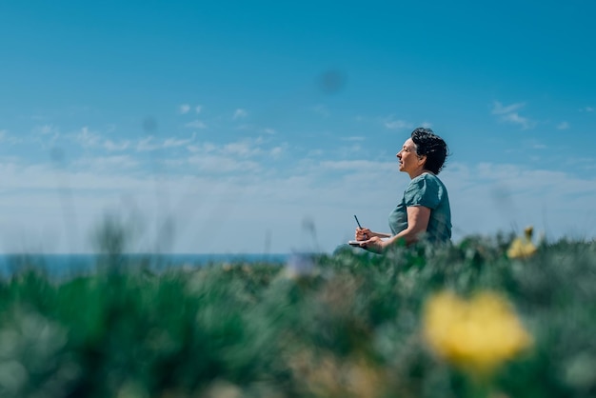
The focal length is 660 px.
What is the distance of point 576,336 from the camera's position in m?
2.08

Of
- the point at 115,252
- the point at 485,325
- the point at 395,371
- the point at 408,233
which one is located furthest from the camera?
the point at 408,233

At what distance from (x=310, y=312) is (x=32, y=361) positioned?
0.99 meters

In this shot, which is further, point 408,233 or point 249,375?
point 408,233

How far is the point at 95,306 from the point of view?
2203 millimetres

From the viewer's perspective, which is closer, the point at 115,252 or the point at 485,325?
the point at 485,325

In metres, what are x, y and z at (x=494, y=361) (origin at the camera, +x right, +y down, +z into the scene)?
(0.52, 0.43, 1.76)

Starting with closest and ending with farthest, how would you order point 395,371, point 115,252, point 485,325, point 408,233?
point 485,325 < point 395,371 < point 115,252 < point 408,233

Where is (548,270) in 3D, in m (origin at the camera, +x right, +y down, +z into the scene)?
(1.15, 0.33, 3.02)

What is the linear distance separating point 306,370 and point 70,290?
3.11ft

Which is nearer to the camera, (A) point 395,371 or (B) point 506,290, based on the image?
(A) point 395,371

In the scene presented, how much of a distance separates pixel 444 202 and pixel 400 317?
3.83 m

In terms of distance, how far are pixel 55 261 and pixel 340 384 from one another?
1.58 m

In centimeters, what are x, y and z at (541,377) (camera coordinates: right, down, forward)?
(70, 52, 191)

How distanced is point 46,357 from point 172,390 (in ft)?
1.33

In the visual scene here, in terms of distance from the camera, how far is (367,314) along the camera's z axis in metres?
2.76

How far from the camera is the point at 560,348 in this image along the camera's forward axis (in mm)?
2037

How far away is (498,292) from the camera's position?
9.27 feet

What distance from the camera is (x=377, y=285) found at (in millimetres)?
3096

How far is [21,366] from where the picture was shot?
199 cm

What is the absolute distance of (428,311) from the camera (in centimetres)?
192

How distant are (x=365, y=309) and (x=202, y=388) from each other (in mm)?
875

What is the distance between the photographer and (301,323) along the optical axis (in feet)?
8.52
